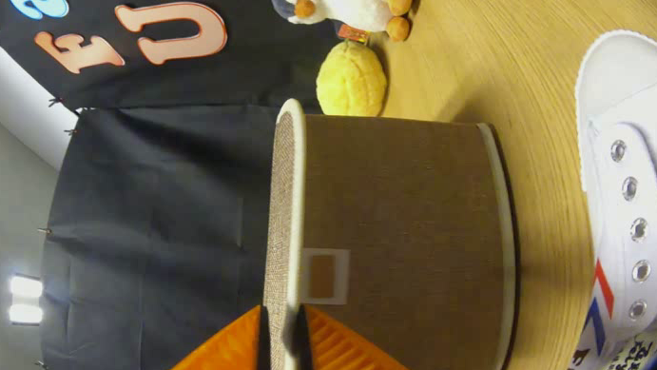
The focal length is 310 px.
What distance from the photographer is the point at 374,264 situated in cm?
17.5

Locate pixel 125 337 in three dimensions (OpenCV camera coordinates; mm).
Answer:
(-700, 645, 818)

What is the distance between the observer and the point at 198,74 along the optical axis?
95.7cm

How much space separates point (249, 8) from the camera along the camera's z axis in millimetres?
676

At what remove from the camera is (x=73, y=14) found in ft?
1.80

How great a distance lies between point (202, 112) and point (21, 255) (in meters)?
2.30

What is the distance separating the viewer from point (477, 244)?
0.646ft

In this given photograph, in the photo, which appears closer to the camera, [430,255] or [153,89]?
[430,255]

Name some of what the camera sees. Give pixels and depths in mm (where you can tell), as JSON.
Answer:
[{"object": "wooden table", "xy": [514, 44], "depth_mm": 204}, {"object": "white canvas shoe", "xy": [648, 206]}, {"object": "brown fabric storage box", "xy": [409, 223], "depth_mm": 194}, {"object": "yellow bumpy ball-shaped toy", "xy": [352, 79], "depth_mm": 502}, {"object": "box lid", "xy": [282, 206]}]

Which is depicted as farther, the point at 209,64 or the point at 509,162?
the point at 209,64

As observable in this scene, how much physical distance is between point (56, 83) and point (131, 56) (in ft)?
1.62

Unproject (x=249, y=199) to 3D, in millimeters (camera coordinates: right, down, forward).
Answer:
(-268, 57, 1041)

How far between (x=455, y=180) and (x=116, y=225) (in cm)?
116.4

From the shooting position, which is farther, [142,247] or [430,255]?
[142,247]

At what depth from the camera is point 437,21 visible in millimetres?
338

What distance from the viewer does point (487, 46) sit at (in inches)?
9.70

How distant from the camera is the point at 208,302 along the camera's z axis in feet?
2.95

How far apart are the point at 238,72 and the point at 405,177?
94.1 cm
